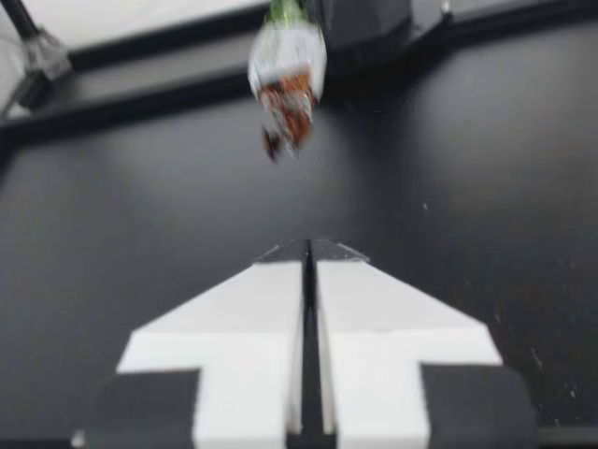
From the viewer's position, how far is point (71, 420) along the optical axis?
1.230ft

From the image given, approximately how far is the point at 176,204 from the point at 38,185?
0.589ft

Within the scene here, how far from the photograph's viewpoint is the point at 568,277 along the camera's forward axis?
0.358 metres

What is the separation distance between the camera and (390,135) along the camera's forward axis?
0.510 m

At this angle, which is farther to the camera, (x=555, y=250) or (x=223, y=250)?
(x=223, y=250)

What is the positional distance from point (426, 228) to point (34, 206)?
38.2 cm

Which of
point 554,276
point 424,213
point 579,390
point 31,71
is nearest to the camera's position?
point 579,390

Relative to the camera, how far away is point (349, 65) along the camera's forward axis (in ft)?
1.925

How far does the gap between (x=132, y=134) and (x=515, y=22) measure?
408mm

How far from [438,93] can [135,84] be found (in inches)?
14.85

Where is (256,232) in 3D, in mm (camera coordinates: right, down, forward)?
(-47, 9, 462)

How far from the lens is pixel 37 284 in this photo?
0.482m

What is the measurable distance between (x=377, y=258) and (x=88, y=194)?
0.306 metres

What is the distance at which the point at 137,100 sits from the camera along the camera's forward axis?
65.6 cm

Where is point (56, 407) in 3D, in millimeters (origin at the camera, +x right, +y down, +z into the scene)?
(-169, 121, 386)

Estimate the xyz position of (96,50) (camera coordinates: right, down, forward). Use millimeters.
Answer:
(-297, -231, 801)

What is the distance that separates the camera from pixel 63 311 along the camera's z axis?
452 millimetres

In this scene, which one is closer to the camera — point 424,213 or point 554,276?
point 554,276

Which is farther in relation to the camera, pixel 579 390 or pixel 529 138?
pixel 529 138

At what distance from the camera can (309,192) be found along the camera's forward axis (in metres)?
0.481

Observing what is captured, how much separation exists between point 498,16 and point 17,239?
505 mm

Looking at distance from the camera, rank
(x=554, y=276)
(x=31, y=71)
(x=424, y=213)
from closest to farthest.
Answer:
1. (x=554, y=276)
2. (x=424, y=213)
3. (x=31, y=71)

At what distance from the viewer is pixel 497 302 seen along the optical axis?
358 millimetres
